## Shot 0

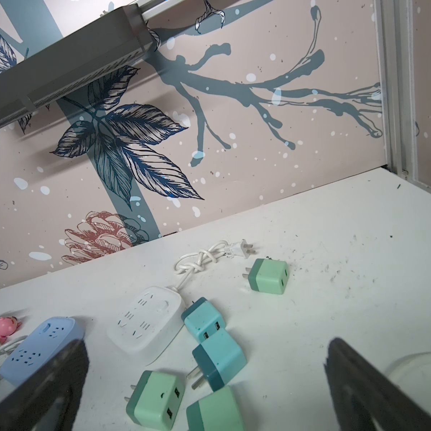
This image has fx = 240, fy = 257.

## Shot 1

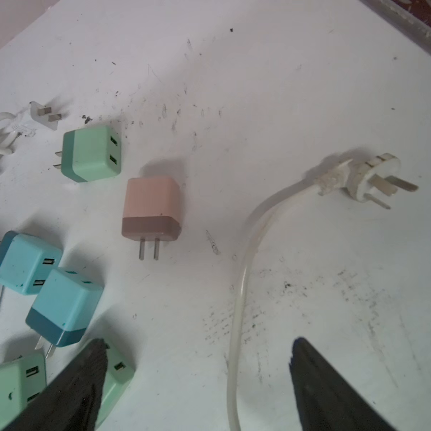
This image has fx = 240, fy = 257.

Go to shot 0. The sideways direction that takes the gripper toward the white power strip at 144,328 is left.
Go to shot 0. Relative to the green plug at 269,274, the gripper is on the left.
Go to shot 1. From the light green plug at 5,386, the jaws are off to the right as seen in the photo.
